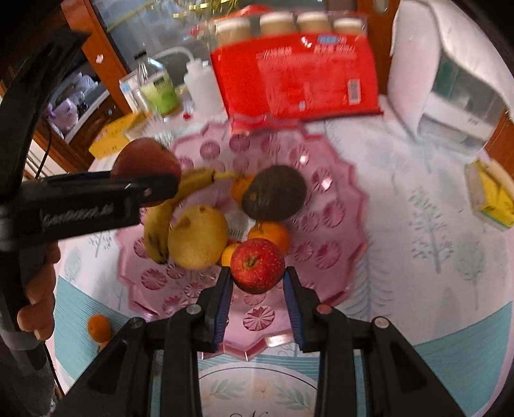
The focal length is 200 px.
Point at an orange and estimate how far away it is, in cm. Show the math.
Position in the image: (273, 232)
Endpoints: (253, 227), (290, 243)
Span in the image = sqrt((290 - 253)**2 + (243 - 227)**2) = 40 px
Real span ~ 4.1 cm
Depth = focal length * real span / span in the image = 200 * 4.1 / 40 = 20.5 cm
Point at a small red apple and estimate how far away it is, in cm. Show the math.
Position in the image: (257, 264)
Endpoints: (232, 276), (282, 255)
Span in the image = sqrt((282 - 232)**2 + (276 - 255)**2) = 54 px
Real span ~ 3.1 cm
Depth = focal length * real span / span in the image = 200 * 3.1 / 54 = 11.5 cm
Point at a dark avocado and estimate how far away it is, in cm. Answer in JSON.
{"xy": [275, 196], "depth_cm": 17.2}
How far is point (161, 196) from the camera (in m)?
0.126
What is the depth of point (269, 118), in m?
0.228
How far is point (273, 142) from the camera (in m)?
0.240
